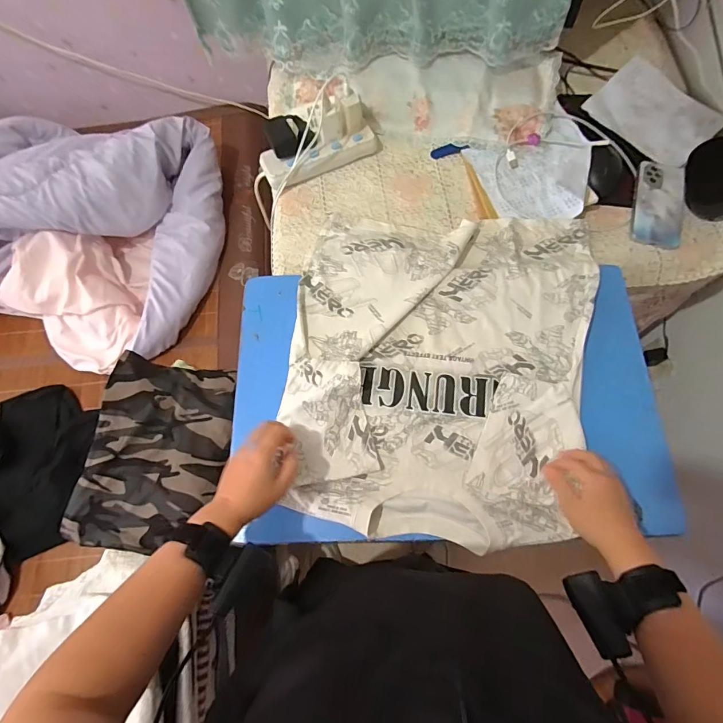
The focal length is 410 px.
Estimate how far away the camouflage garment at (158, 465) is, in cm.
72.3
